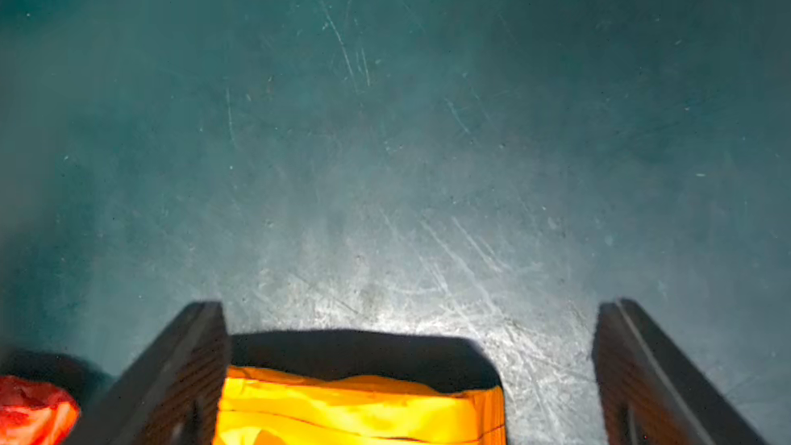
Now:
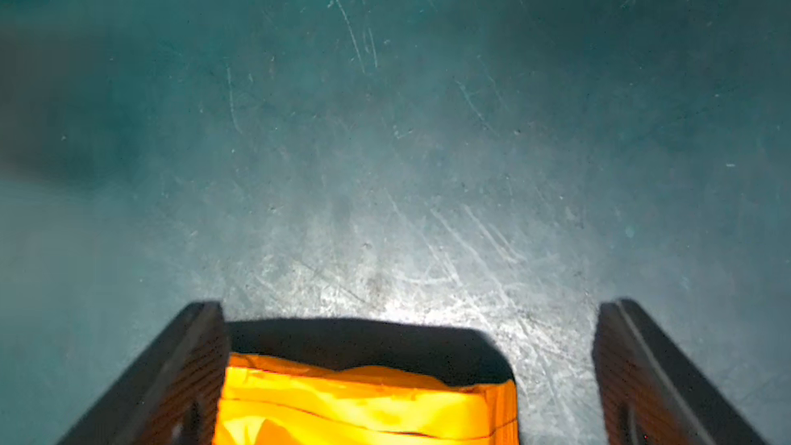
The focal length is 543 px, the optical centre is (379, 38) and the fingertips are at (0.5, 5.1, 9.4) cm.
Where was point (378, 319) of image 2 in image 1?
[371, 329]
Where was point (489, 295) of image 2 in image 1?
[477, 304]
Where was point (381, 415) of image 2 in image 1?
[373, 421]
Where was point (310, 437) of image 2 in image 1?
out of view
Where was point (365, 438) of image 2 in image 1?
out of view
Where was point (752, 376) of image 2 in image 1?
[727, 377]
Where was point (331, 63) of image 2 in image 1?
[326, 82]
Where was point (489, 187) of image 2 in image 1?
[475, 199]
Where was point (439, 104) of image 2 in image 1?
[428, 120]
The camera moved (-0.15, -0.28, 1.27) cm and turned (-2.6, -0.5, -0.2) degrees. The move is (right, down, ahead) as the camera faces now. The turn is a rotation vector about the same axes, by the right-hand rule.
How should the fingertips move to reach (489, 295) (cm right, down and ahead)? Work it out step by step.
In image 1: (477, 304)
Lens distortion: small, but non-square pixels can throw off triangulation
Estimated depth ≈ 20.5 cm
Right of the camera ≈ 4.2 cm
Down from the camera ≈ 9.0 cm
From the fingertips = (right, down, depth) - fingertips = (4.2, 9.0, 20.5) - (0.5, 5.1, 9.4) = (3.7, 3.9, 11.1) cm
Between the fingers? no
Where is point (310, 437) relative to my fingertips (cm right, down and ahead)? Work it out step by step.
In image 1: out of view, so can't triangulate
Estimated depth ≈ 19.6 cm
Right of the camera ≈ -2.5 cm
Down from the camera ≈ 13.4 cm
From the fingertips = (right, down, depth) - fingertips = (-2.5, 13.4, 19.6) - (0.5, 5.1, 9.4) = (-3.0, 8.3, 10.2) cm
Between the fingers? no
